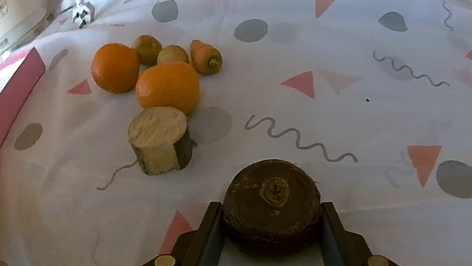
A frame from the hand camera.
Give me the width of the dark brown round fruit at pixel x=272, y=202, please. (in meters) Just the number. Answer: 0.039
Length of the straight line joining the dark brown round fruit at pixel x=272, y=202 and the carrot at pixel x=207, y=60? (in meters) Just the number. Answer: 0.123
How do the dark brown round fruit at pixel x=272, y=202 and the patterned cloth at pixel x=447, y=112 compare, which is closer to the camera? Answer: dark brown round fruit
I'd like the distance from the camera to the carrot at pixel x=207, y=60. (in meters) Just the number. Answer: 0.189
